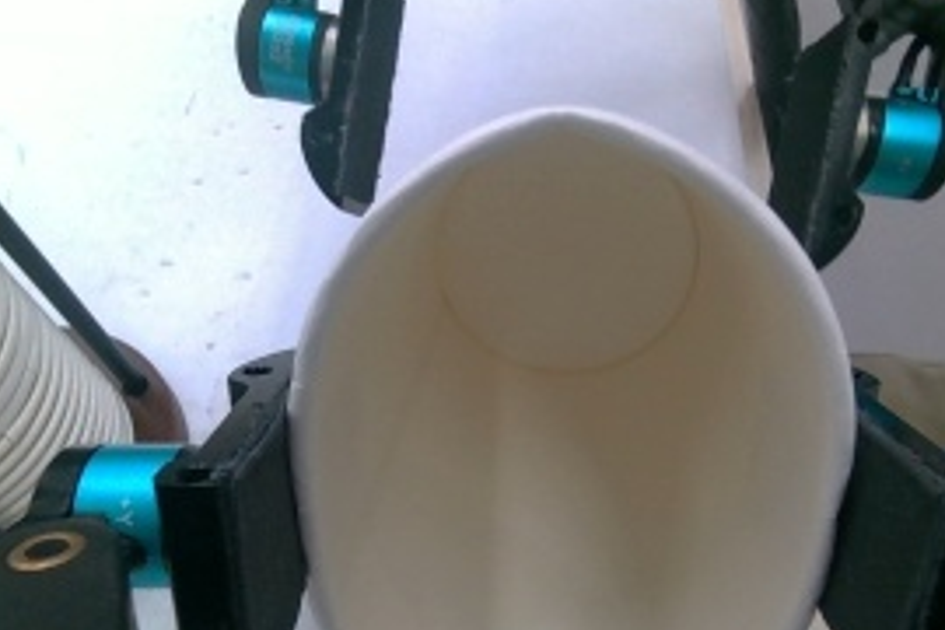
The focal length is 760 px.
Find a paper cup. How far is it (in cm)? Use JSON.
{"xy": [572, 393], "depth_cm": 14.9}
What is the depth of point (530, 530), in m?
0.126
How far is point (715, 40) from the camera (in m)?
0.344
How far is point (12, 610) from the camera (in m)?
0.061
